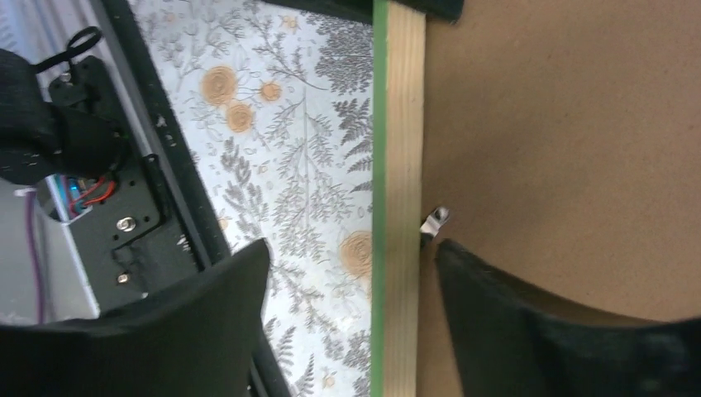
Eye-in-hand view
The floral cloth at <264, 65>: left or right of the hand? It's left for the floral cloth at <264, 65>.
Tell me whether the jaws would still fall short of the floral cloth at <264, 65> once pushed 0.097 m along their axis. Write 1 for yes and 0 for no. 1
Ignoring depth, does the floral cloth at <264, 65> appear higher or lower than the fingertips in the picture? In the picture, the floral cloth at <264, 65> appears higher than the fingertips.
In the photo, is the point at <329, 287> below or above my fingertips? In the photo, the point at <329, 287> is below the fingertips.
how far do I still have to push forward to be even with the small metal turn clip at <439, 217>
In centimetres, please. Estimated 2.2 cm.
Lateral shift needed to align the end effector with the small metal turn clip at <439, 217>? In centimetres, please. That's 4.1 cm to the right.
